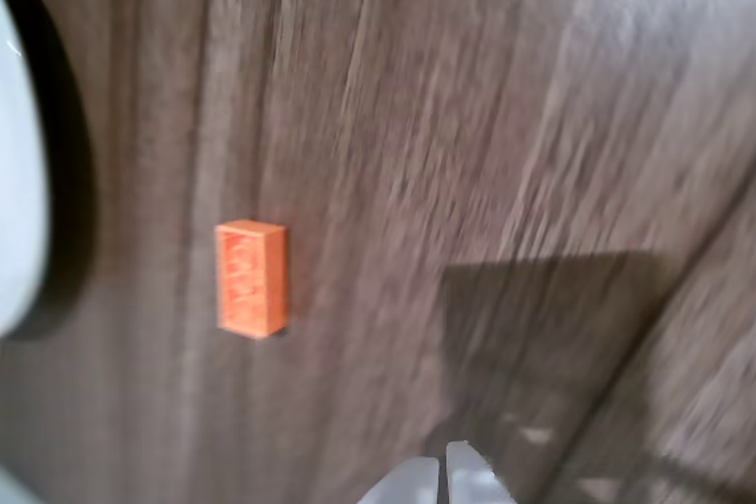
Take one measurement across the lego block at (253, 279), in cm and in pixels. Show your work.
Physical size ≈ 2.1 cm
Opposite edges: (216, 280), (287, 279)
Size in pixels = sqrt((287 - 216)^2 + (280 - 279)^2) = 71 px
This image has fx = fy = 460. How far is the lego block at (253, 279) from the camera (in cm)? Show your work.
Depth = focal length * physical size / size in pixels = 460 * 2.1 / 71 = 13.6 cm
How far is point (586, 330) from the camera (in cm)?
11.2
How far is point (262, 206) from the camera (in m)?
0.141
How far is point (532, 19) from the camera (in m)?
0.101
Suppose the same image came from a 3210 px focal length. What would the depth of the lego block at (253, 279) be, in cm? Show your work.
Depth = focal length * physical size / size in pixels = 3210 * 2.1 / 71 = 94.9 cm
